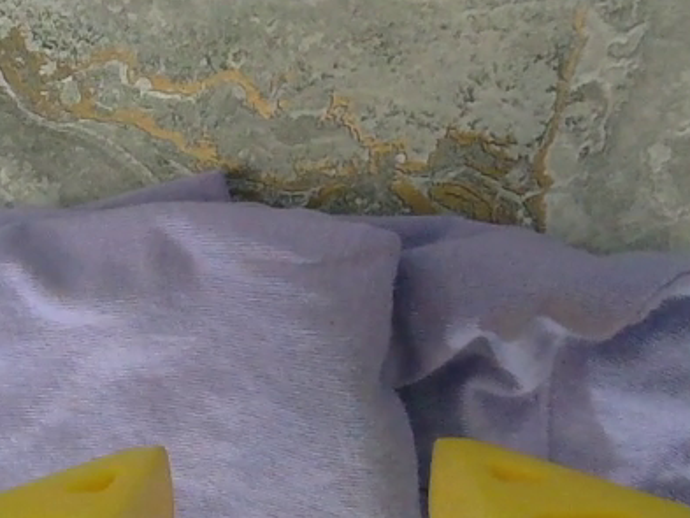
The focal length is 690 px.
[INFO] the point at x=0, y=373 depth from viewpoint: 15 cm
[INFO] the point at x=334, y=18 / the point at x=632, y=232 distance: 6 cm
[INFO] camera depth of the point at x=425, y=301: 13 cm
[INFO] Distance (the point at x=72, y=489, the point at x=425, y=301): 7 cm
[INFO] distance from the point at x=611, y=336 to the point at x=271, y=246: 6 cm
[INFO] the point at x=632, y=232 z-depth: 12 cm
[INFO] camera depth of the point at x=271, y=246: 13 cm
